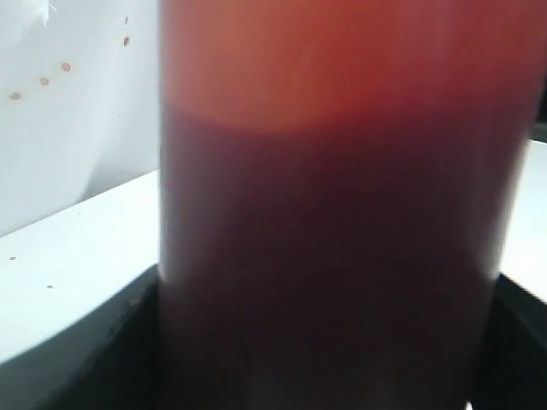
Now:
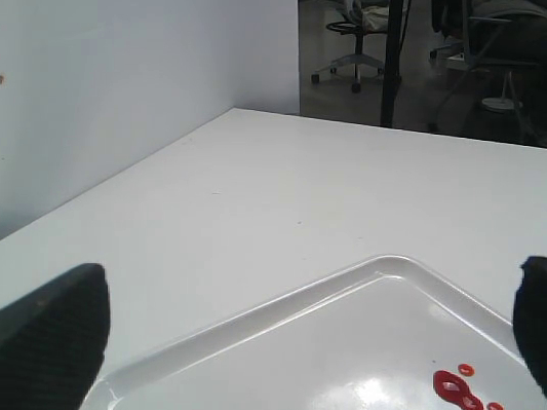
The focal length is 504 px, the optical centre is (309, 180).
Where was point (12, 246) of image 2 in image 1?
[118, 198]
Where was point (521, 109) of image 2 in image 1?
out of view
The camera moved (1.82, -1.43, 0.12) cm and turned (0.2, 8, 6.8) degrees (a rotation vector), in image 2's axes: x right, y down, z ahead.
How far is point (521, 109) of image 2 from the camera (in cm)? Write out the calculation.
Same point in image 1: out of view, so can't triangulate
Estimated depth ≈ 268.2 cm
